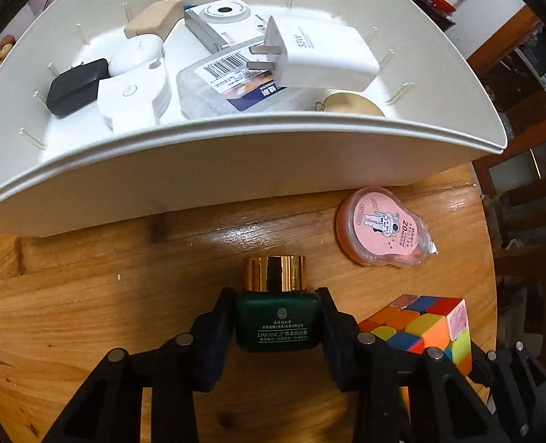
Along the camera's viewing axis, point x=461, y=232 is 15.7 centimeters out.
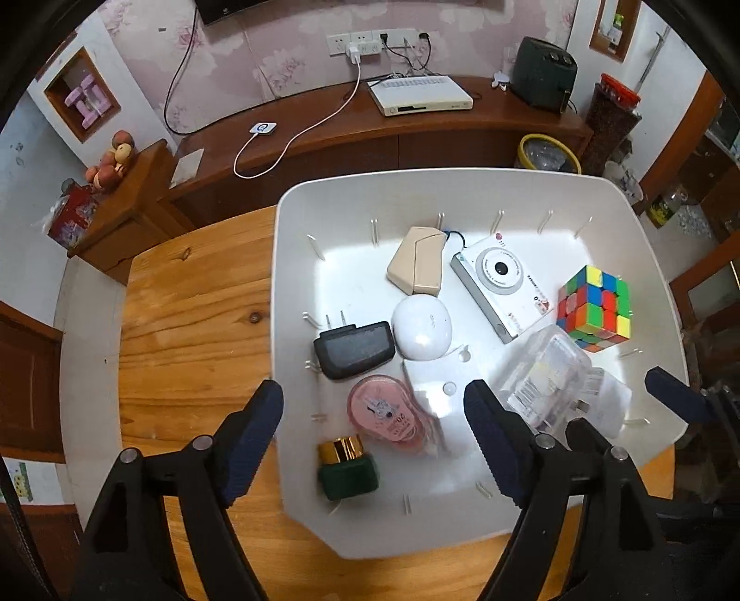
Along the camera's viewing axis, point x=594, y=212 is 21.2 centimeters out.
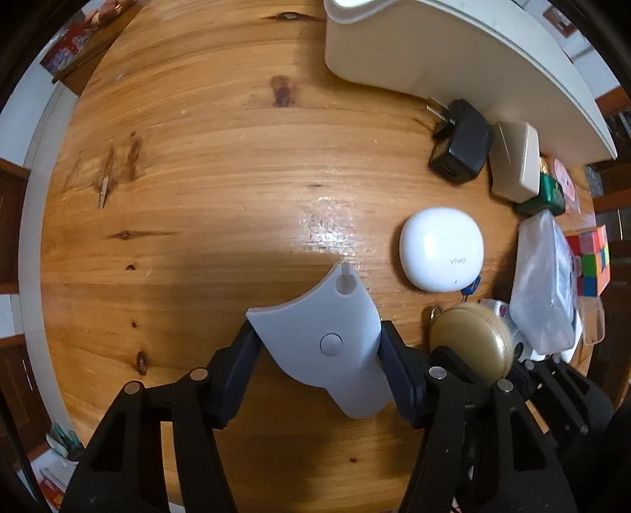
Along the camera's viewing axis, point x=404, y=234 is 11.5 centimeters out.
